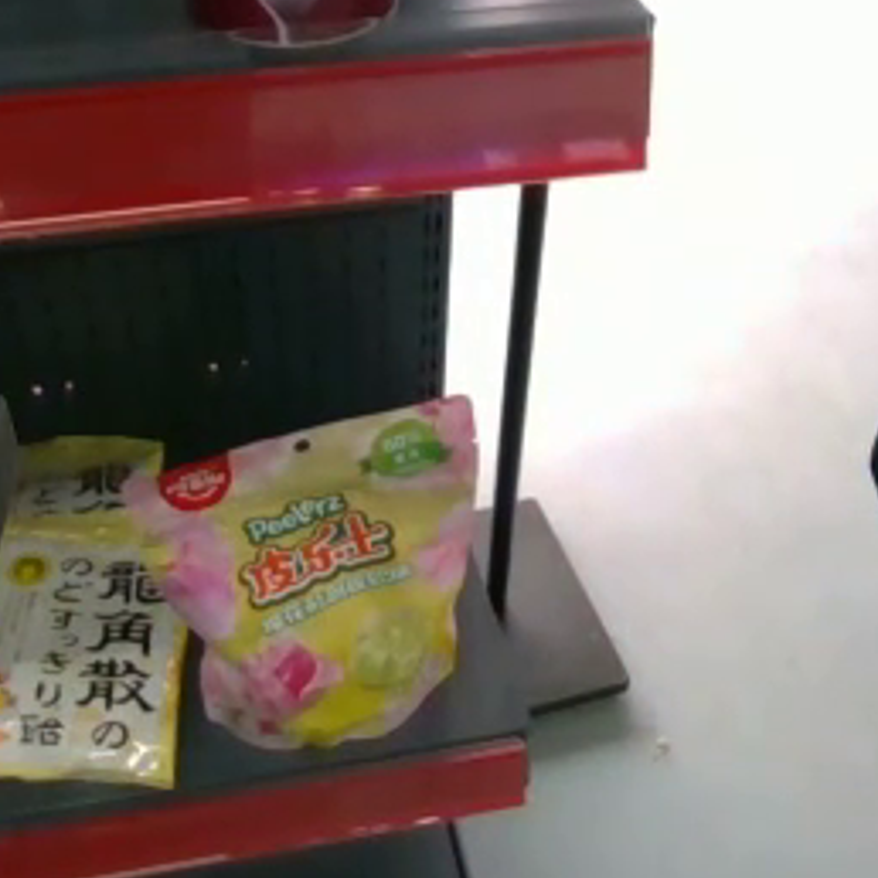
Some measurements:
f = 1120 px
left or right: which way must the yellow packet shift to be centred horizontally in the frame?
=> right
Is the measured width of the yellow packet below 8.3 centimetres?
=> nope
